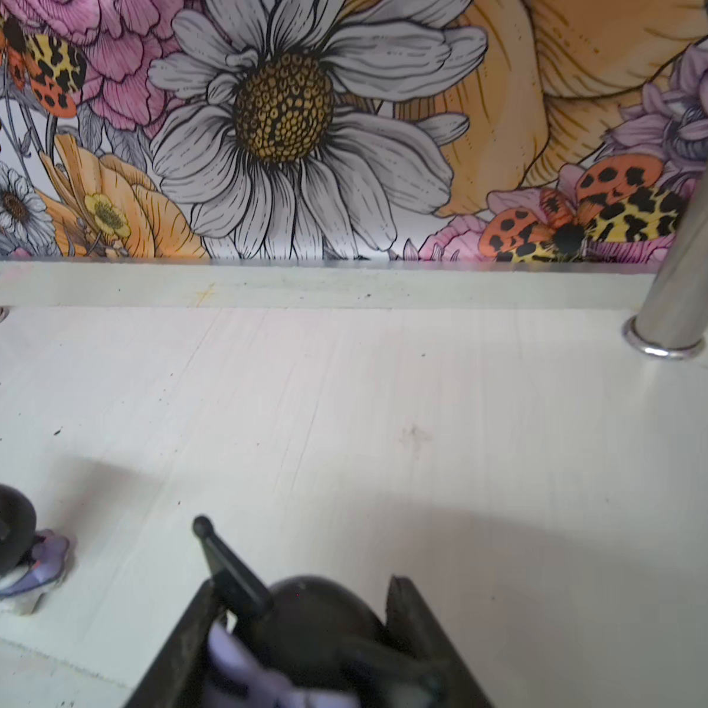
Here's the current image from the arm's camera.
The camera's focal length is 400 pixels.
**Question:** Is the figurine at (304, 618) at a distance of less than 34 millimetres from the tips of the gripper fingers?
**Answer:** yes

